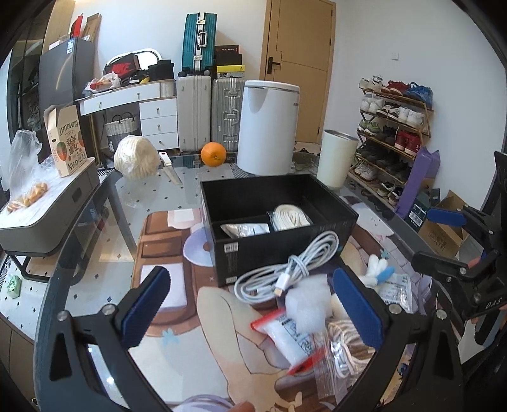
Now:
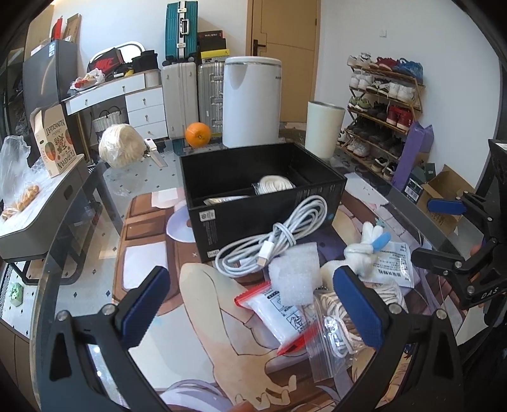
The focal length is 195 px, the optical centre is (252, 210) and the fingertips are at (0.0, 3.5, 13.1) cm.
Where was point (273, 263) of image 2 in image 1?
[289, 294]
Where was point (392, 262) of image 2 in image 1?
[393, 292]
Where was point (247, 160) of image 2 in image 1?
[264, 190]
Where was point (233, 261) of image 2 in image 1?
[251, 290]
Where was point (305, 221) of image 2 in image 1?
[318, 253]
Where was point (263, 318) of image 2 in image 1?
[277, 342]
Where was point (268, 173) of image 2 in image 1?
[283, 202]
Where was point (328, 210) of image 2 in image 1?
[339, 243]
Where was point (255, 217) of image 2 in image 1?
[272, 248]
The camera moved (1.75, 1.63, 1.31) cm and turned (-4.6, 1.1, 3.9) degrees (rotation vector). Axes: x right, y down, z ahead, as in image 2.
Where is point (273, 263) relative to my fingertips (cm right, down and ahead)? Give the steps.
In image 1: (289, 294)
Lens distortion: too large to triangulate
Depth ≈ 14.6 cm
Right of the camera ≈ 1.7 cm
Down from the camera ≈ 4.1 cm
From the fingertips = (right, down, depth) − fingertips = (1.7, 4.1, 14.6) − (0.0, 3.5, 13.1) = (1.7, 0.6, 1.5) cm
Between the fingers? maybe
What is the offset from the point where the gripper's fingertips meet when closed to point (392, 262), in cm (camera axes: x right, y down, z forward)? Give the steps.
In image 1: (393, 292)
Lens distortion: too large to triangulate
Depth ≈ 19.1 cm
Right of the camera ≈ 17.5 cm
Down from the camera ≈ 6.5 cm
From the fingertips = (right, down, depth) − fingertips = (17.5, 6.5, 19.1) − (0.0, 3.5, 13.1) = (17.5, 3.0, 6.0) cm
Between the fingers? no
